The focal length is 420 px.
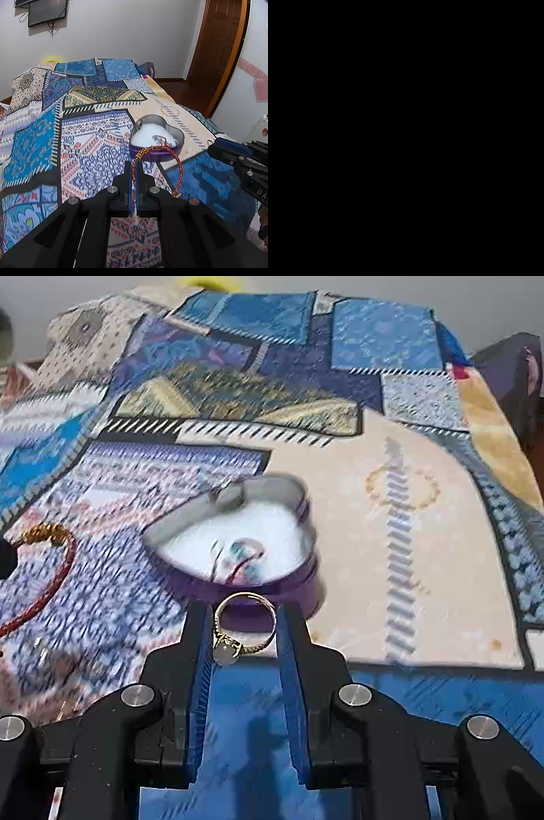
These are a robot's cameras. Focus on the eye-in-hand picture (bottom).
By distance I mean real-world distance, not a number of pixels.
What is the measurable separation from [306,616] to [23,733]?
162 millimetres

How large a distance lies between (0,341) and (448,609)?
79.24 inches

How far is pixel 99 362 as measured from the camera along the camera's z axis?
1.855 ft

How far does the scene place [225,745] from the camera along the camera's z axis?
166 millimetres

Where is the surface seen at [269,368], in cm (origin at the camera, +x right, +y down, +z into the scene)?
(-0.1, -28.8, 63.6)

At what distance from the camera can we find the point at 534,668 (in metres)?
0.169

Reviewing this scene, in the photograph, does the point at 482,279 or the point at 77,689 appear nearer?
the point at 77,689

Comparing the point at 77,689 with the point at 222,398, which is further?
the point at 222,398

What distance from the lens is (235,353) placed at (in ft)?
2.150

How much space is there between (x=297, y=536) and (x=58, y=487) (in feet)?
0.689

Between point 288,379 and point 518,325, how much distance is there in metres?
1.266

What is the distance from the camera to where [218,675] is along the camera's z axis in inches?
7.60

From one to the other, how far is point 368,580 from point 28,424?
1.909 ft

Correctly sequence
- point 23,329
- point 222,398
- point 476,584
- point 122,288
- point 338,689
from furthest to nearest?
1. point 23,329
2. point 122,288
3. point 222,398
4. point 476,584
5. point 338,689

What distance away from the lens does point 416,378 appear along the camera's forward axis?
60.9cm

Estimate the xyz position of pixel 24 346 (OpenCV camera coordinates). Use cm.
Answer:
(-108.1, -87.4, 145.5)

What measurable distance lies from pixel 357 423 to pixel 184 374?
0.630 ft

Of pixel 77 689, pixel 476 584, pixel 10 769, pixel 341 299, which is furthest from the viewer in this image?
pixel 341 299

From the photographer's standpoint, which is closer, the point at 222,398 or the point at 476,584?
the point at 476,584

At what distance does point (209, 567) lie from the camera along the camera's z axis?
0.219 m

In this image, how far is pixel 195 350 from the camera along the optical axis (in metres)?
0.597

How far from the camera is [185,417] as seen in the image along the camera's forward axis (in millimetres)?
371

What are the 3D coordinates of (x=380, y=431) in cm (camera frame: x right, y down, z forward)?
(9.7, -10.0, 35.1)
